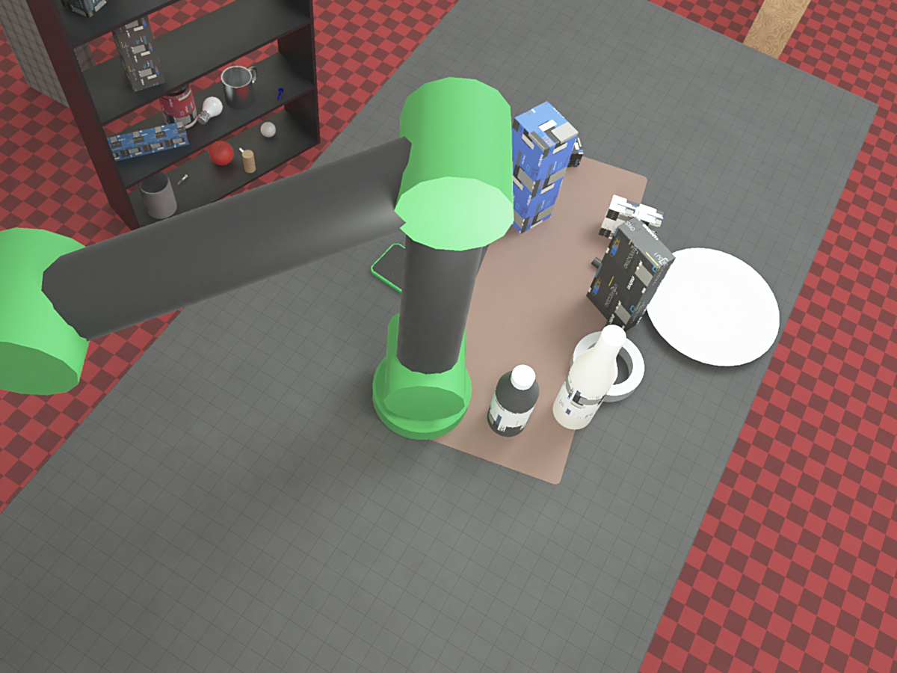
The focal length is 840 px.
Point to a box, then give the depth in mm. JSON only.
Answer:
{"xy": [629, 274], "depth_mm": 1223}

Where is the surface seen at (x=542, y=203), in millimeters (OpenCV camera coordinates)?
(152, -215, 1362)

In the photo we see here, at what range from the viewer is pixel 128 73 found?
6.159 ft

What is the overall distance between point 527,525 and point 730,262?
57.7 centimetres

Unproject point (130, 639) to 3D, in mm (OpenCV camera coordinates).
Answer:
(-395, 376, 1043)

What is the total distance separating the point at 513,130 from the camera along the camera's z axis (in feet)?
4.156

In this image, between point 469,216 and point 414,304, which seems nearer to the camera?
point 469,216

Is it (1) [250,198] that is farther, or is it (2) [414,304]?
(2) [414,304]

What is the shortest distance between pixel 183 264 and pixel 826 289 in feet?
6.959

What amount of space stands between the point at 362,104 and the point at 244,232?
6.356ft

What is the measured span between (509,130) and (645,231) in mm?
463

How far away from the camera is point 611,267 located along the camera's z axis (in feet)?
4.113

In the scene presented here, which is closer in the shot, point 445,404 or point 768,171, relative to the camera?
point 445,404

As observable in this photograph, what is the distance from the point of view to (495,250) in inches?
54.41

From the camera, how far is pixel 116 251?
75.6 cm

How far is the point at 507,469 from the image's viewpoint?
1.200 metres

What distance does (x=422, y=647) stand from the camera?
107.2 centimetres

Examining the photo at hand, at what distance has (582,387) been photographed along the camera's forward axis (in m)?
1.128
